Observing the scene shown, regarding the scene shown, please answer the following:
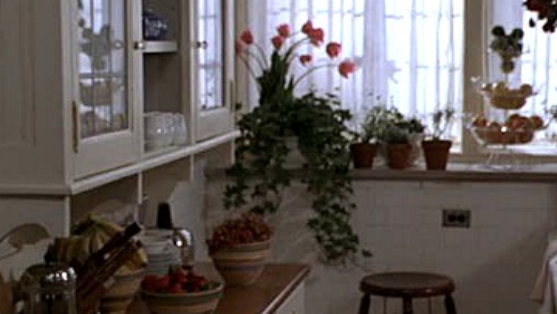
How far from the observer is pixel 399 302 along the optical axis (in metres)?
4.67

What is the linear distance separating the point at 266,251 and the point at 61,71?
1432 millimetres

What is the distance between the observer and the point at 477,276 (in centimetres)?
465

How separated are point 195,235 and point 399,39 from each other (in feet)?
4.01

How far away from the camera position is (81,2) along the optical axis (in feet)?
8.12

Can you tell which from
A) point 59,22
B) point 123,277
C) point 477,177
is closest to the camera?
point 59,22

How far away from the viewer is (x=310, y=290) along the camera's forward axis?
4.78 m

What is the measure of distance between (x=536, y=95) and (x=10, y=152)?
2.99 m

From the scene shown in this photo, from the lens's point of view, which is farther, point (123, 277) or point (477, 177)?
point (477, 177)

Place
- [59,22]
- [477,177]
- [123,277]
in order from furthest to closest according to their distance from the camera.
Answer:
1. [477,177]
2. [123,277]
3. [59,22]

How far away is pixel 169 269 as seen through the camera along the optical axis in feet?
10.7

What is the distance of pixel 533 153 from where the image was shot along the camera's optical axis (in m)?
4.89

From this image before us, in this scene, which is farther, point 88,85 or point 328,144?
point 328,144

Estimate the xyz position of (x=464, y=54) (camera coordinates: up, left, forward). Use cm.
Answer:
(43, -78, 494)

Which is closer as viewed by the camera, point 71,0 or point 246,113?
point 71,0

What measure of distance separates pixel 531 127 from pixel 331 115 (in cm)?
80

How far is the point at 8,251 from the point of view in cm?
276

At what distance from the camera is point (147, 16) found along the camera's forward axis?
3289mm

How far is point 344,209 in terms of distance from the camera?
468 cm

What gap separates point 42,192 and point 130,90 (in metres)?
0.63

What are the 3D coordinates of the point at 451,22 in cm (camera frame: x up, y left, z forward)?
(57, -73, 496)

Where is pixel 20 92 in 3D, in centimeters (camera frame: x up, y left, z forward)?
(12, 49, 231)

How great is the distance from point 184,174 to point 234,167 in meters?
1.16
